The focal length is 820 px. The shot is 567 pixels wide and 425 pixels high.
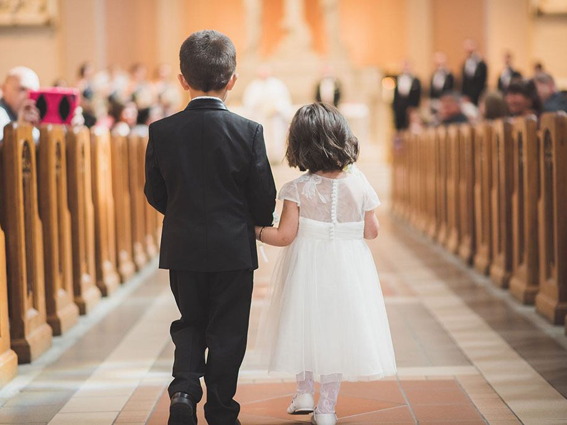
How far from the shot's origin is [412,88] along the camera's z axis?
51.1 ft

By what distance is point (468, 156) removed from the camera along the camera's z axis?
716cm

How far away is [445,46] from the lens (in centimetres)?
1810

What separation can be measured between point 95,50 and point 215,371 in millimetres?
13247

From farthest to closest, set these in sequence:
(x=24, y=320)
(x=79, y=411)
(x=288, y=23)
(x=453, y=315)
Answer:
(x=288, y=23), (x=453, y=315), (x=24, y=320), (x=79, y=411)

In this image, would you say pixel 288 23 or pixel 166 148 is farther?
pixel 288 23

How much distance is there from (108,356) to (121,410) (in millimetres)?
941

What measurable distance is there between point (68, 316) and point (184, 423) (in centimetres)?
241

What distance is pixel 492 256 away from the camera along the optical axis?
6.53m

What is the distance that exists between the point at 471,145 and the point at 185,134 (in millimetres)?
4778

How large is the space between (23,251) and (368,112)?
13.0 metres

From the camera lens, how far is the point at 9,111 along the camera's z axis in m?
5.54

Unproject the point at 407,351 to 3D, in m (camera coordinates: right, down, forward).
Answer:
(0.64, 0.71, 4.25)

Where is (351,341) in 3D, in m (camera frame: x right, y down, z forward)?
(0.24, 0.46, 2.93)

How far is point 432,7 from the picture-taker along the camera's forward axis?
18082 mm

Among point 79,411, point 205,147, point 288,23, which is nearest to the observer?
point 205,147

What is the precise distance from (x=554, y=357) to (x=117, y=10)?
14.5 m

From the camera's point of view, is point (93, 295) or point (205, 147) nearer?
point (205, 147)

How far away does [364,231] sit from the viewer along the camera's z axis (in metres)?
3.07

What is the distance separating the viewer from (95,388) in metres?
3.70

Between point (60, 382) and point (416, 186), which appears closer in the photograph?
point (60, 382)

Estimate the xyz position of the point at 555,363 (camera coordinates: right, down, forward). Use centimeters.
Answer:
(128, 71, 390)

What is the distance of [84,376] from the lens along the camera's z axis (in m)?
3.90
